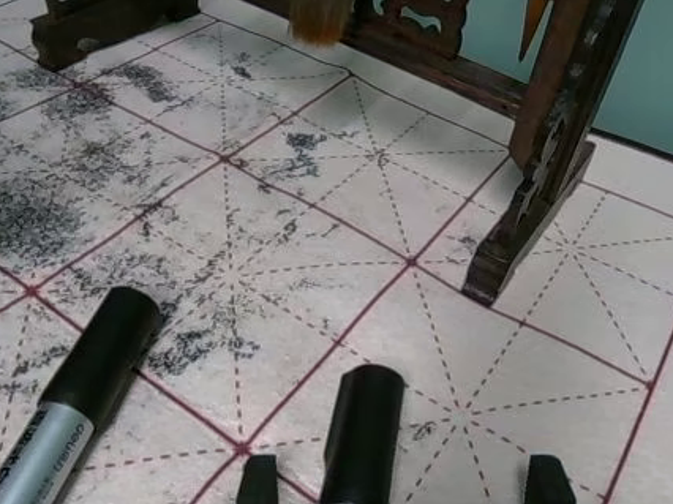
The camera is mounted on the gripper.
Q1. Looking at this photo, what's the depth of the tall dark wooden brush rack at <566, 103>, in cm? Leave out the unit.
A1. 19.8

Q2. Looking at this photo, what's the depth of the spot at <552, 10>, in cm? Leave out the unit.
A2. 20.4

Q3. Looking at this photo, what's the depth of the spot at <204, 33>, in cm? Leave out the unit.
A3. 36.6

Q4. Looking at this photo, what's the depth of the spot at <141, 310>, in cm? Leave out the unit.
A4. 20.6

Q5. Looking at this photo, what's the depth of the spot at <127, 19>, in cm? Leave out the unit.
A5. 35.1

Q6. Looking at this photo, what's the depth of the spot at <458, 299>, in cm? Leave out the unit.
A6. 23.4

